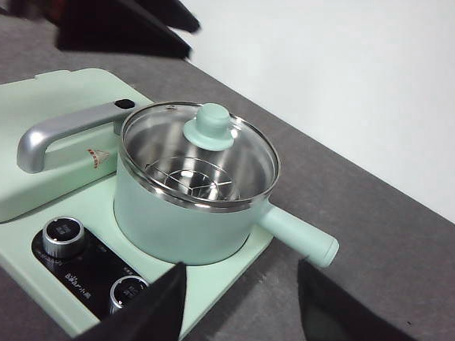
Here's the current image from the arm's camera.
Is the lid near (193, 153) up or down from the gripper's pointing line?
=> Down.
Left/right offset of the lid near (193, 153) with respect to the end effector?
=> Left: 5.4cm.
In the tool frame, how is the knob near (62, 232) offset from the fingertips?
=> Left: 15.6cm, down: 7.6cm, forward: 17.1cm.
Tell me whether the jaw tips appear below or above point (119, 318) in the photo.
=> Above.
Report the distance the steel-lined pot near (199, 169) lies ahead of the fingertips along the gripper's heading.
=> 27.9cm.
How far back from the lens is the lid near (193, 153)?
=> 40.1cm.
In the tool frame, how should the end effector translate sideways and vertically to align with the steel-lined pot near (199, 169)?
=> Left: 4.8cm, down: 5.4cm.
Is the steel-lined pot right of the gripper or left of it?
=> Left.
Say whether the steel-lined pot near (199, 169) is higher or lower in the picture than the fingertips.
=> Higher.
